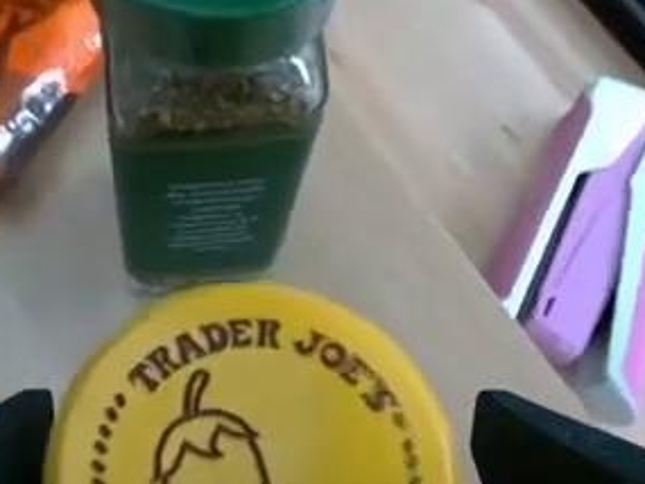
The distance from the camera to the yellow jar near (250, 480) is 3.1 in.
distance from the green-lidded jar near (216, 66) to the yellow jar near (250, 480) is roughly 2.8 in
For the spot at (96, 182) versus the green-lidded jar near (216, 66), closer to the camera is the green-lidded jar near (216, 66).
Judging by eye, the spot at (523, 401) is 4.1 in from the camera.
The z-distance from the camera to the spot at (469, 401) is 8.1 in.
Seen from the camera, the spot at (3, 365) lies at a depth of 7.2 in.
The camera sees the spot at (200, 338) at a depth of 3.3 in.
The spot at (614, 383) lies at roughly 13.8 in from the camera.
